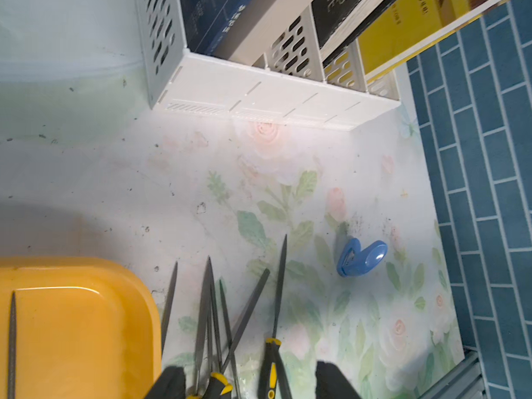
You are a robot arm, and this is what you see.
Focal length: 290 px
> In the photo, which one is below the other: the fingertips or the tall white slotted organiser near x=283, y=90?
the fingertips
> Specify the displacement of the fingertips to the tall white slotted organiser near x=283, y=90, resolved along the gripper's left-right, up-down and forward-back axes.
right: 1 inch, up: 2 inches and forward: 10 inches
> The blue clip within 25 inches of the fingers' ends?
yes
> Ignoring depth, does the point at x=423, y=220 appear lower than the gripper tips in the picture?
no
